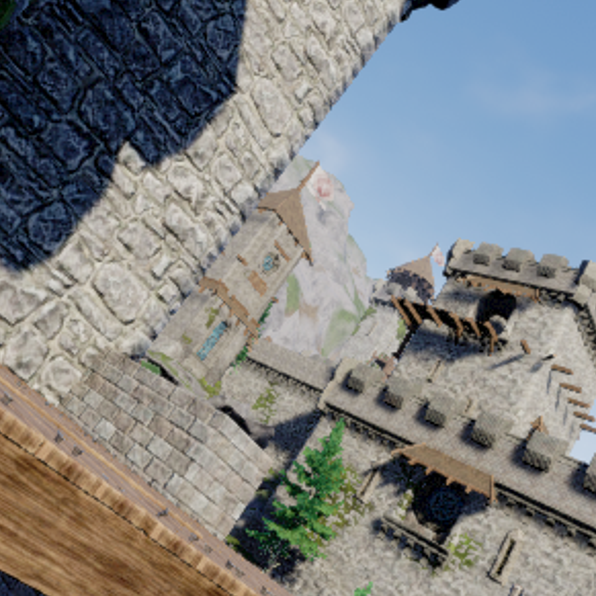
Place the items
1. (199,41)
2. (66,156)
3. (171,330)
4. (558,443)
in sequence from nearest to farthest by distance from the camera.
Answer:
(66,156)
(199,41)
(558,443)
(171,330)

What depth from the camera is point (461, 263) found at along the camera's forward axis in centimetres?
5534

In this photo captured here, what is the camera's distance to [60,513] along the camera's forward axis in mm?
2247

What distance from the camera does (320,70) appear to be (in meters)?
10.3

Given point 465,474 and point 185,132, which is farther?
point 465,474

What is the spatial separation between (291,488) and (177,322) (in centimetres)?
2003

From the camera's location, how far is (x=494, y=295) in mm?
53417

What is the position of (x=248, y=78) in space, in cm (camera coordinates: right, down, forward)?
(-74, -324, 927)

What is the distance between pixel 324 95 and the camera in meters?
10.5

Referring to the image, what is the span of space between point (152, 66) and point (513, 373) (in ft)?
144

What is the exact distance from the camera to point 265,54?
370 inches

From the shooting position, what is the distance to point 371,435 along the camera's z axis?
143 feet

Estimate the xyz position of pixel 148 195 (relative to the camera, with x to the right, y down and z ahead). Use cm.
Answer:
(-203, -140, 852)

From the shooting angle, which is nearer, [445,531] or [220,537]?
[220,537]

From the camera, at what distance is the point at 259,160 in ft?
32.1

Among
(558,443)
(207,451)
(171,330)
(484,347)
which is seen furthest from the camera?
(171,330)

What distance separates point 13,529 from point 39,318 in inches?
242

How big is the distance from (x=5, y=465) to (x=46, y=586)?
50cm

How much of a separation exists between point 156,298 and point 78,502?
6.86 metres

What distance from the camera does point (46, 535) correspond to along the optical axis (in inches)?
87.7

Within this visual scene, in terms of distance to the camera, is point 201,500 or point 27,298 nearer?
point 201,500

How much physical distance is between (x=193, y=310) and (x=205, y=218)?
150 ft

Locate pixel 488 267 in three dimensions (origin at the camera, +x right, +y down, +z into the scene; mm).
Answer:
(14510, -2805, 53873)
